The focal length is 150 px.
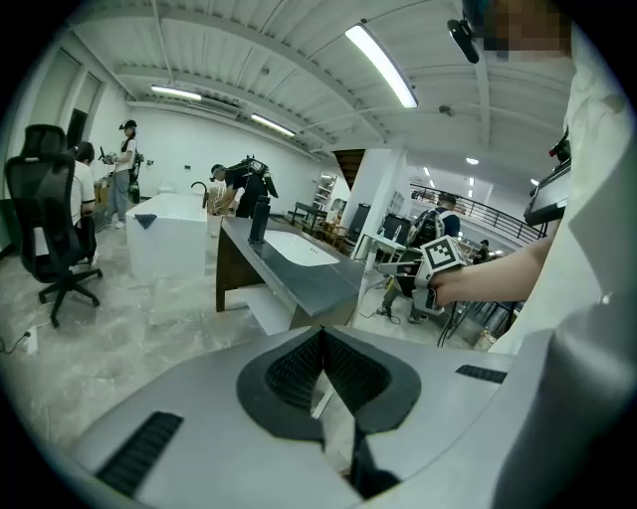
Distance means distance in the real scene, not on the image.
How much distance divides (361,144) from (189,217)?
3.643 meters

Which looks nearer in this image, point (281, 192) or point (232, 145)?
point (232, 145)

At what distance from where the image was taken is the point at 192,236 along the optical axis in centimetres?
107.9

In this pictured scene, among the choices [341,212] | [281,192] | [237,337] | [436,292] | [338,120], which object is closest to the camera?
[436,292]

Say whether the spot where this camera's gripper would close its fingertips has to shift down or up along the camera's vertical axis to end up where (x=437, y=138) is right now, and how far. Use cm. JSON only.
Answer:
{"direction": "up", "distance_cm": 206.2}

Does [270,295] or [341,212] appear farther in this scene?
[341,212]

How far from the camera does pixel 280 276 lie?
0.398 metres

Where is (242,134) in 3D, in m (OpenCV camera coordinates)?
(-2.198, -3.394, 3.360)

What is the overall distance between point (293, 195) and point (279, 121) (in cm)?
250.2

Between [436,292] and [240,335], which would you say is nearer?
[436,292]

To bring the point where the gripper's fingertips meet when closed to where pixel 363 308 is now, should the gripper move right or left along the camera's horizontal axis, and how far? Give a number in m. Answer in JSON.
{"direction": "right", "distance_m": 0.524}

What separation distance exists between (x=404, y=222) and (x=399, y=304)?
1502mm

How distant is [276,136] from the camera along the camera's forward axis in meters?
3.800

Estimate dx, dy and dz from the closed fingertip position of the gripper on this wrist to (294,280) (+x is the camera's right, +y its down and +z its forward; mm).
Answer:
(-77, 22, 293)

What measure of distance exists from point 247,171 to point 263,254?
1.808 m

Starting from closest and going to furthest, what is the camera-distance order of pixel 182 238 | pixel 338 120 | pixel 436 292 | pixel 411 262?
1. pixel 436 292
2. pixel 411 262
3. pixel 182 238
4. pixel 338 120

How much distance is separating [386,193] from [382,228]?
671 millimetres

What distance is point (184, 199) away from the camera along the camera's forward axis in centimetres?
157.2

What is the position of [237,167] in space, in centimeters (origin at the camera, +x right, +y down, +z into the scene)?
(-107.6, -112.9, 167.8)

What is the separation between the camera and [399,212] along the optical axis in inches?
184.20

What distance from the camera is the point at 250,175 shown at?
1750 millimetres

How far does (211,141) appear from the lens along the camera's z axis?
2.962m

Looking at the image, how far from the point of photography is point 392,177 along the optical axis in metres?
2.502

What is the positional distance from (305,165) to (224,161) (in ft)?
8.779

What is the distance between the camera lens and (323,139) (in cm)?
347.2

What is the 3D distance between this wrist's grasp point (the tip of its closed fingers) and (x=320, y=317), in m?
0.391

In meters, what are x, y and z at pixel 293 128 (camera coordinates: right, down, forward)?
(-0.681, -3.227, 3.209)
